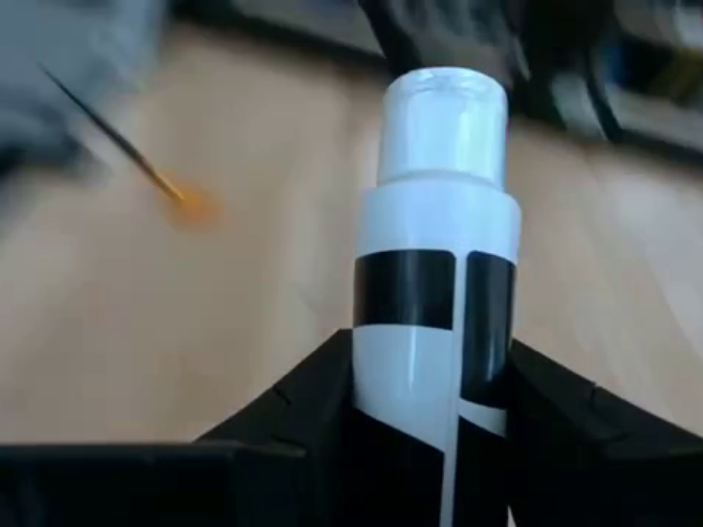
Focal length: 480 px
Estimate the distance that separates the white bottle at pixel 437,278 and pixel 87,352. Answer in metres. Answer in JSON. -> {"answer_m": 0.175}
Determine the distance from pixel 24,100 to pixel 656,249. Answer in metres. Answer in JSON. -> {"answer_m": 0.482}
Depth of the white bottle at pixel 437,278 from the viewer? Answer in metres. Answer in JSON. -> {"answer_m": 0.081}
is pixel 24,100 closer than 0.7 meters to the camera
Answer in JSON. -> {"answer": true}
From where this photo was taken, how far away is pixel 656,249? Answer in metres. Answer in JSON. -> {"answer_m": 0.389}
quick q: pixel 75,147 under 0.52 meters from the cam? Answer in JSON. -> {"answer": true}
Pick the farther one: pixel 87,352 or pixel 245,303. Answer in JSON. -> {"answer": "pixel 245,303"}
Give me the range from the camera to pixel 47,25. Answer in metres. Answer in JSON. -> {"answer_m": 0.384}
